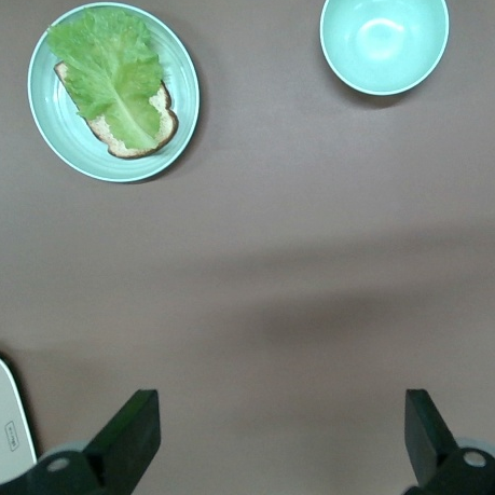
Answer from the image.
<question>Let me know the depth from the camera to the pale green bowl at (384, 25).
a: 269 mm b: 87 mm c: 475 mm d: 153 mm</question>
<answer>c</answer>
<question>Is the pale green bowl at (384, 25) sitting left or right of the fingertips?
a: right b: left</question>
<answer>a</answer>
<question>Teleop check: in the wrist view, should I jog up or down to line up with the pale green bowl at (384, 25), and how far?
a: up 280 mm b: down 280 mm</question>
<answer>a</answer>
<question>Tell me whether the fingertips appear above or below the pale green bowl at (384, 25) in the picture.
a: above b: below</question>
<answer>b</answer>
